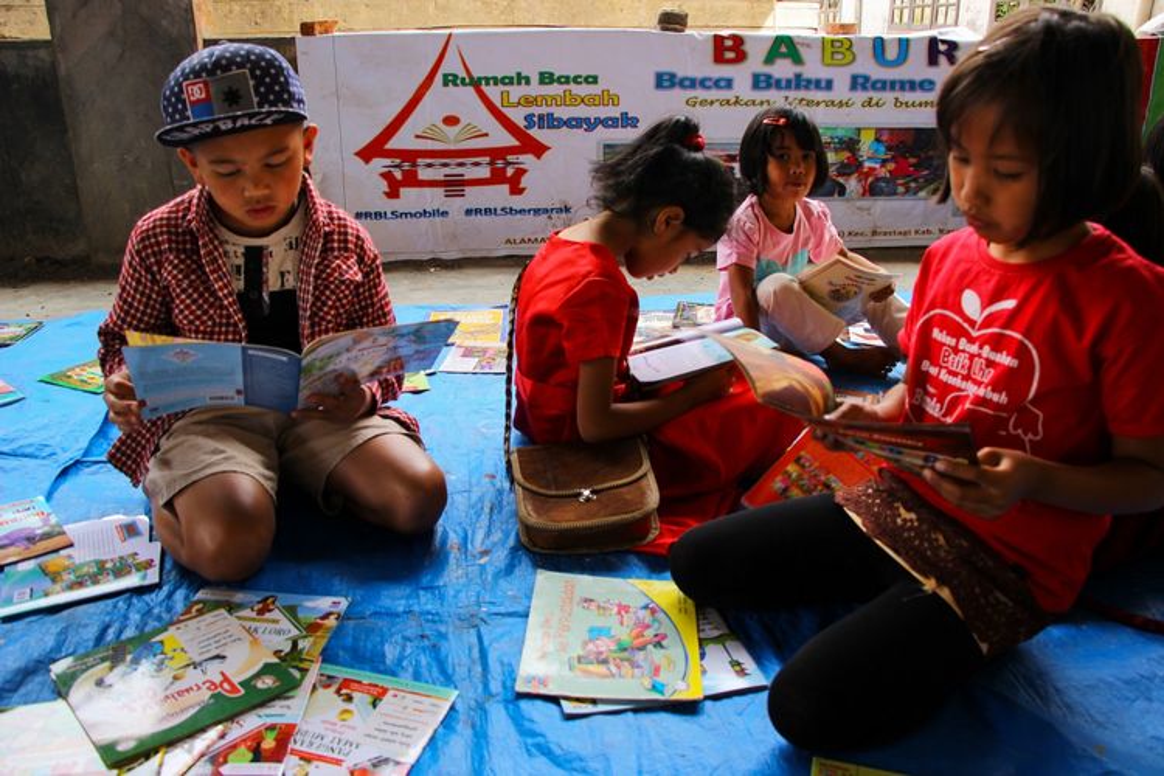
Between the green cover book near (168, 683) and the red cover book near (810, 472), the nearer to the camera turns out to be the green cover book.
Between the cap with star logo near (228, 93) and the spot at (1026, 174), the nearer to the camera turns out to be the spot at (1026, 174).
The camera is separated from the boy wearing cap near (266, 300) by 5.0 feet.
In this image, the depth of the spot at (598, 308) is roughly 4.9 feet.
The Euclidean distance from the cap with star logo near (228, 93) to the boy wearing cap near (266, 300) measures 1.0 feet.
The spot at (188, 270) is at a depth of 4.9 feet.
